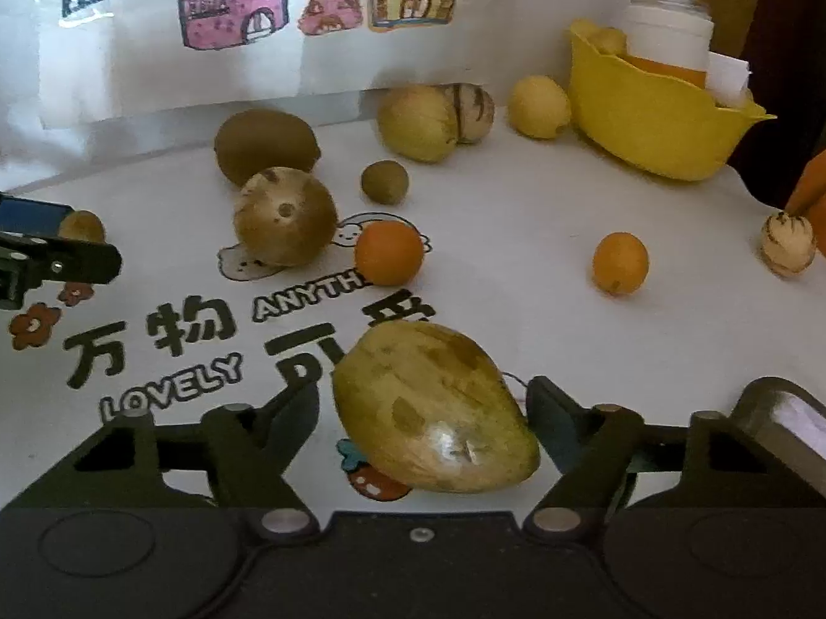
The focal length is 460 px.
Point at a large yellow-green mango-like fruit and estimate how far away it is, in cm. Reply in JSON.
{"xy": [434, 406], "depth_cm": 11.7}
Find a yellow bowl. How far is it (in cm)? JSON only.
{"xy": [651, 128], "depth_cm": 32.7}
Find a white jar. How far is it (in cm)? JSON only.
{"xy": [666, 29], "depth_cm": 30.4}
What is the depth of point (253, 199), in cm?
20.2
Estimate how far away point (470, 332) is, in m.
0.213
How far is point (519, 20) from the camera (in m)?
0.374
